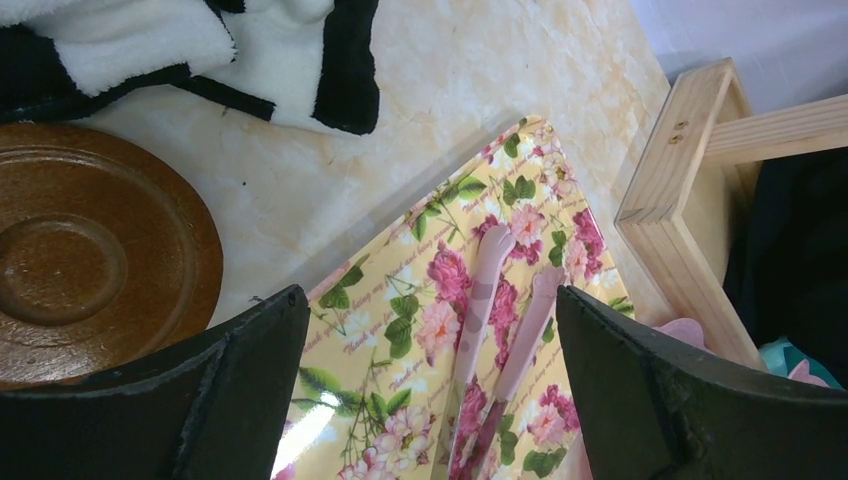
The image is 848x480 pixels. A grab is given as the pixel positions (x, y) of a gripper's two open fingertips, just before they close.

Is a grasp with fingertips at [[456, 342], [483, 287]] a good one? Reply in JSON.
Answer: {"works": false, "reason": "too_narrow"}

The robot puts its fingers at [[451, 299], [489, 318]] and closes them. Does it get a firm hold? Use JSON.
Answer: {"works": true}

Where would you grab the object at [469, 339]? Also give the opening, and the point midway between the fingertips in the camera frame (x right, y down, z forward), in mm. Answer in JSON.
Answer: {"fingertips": [[446, 302], [491, 324]], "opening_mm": 41, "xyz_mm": [25, 47, 275]}

